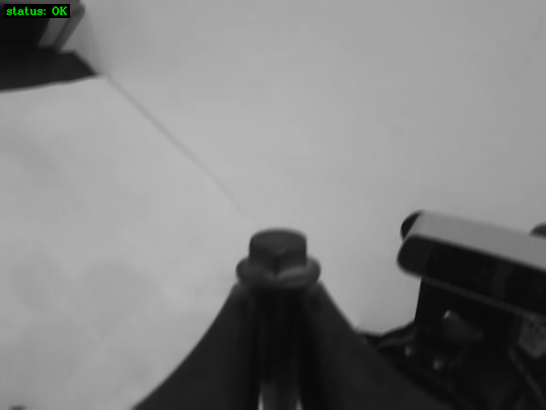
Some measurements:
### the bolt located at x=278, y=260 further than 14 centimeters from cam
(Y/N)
N

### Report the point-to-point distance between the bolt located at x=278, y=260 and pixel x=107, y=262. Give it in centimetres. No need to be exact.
43 centimeters

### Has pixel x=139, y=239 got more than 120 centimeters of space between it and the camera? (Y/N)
N

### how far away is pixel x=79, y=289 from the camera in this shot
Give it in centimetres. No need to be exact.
45 centimeters

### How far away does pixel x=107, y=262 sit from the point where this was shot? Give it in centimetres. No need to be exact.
49 centimeters

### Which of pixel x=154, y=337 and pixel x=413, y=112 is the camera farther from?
pixel x=413, y=112

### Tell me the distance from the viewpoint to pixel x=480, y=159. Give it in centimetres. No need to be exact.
61 centimeters

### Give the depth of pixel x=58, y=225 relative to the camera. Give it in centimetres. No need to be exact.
48 centimeters

